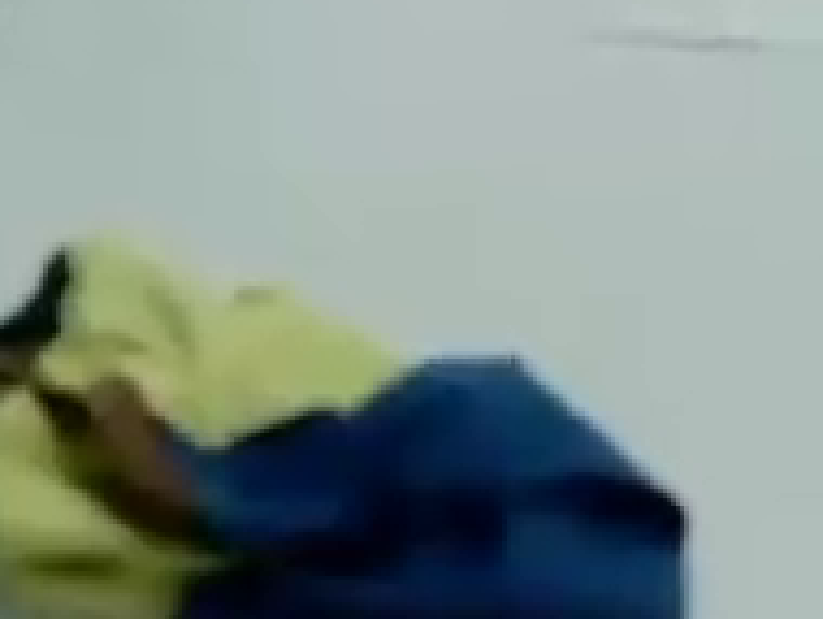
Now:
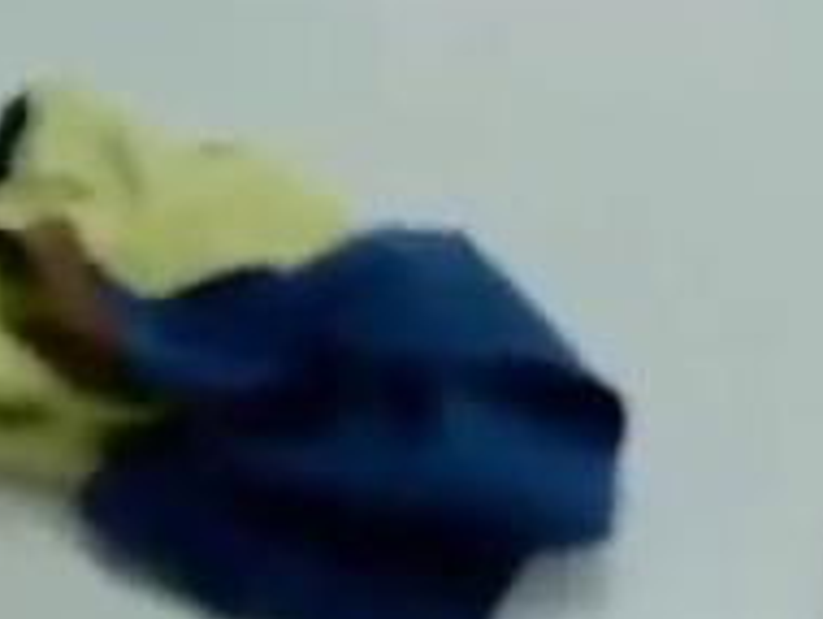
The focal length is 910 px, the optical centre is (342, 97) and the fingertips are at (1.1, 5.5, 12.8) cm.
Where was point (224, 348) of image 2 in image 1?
[291, 492]
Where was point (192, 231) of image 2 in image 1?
[247, 379]
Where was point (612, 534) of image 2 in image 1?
out of view
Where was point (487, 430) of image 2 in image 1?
[555, 544]
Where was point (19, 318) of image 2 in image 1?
[85, 474]
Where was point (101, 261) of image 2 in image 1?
[162, 415]
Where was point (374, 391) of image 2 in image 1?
[443, 520]
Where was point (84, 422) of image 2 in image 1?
[159, 570]
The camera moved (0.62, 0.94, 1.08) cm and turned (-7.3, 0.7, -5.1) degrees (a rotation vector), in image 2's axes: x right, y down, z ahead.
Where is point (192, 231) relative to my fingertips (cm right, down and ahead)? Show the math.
Match in image 1: (247, 379)
Lens distortion: too large to triangulate
Depth ≈ 27.7 cm
Right of the camera = (x - centre x) × depth / focal length = (192 - 342) × 27.7 / 910 = -4.6 cm
Down from the camera = (y - centre y) × depth / focal length = (231 - 97) × 27.7 / 910 = 4.1 cm
From the fingertips = (right, down, depth) - fingertips = (-4.6, 4.1, 27.7) - (1.1, 5.5, 12.8) = (-5.7, -1.4, 14.9) cm
Between the fingers? no
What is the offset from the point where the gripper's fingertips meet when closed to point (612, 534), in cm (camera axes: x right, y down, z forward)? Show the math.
Match in image 1: out of view, so can't triangulate
Depth ≈ 20.1 cm
Right of the camera ≈ 6.7 cm
Down from the camera ≈ 10.9 cm
From the fingertips = (right, down, depth) - fingertips = (6.7, 10.9, 20.1) - (1.1, 5.5, 12.8) = (5.6, 5.4, 7.3) cm
Between the fingers? no
